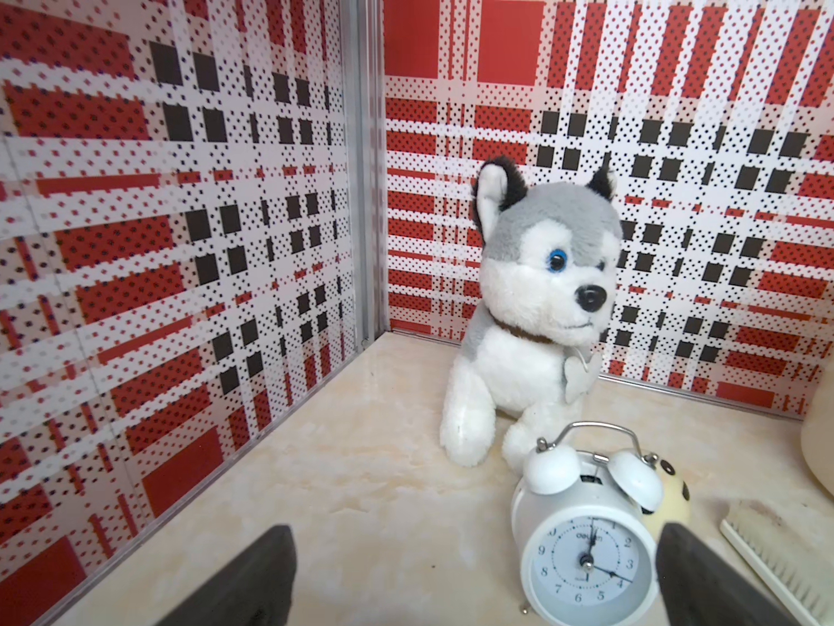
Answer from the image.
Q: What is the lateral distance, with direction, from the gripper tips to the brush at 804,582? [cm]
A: 23 centimetres to the right
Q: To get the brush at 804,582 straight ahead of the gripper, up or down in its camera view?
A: down
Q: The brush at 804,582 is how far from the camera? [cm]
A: 26 centimetres
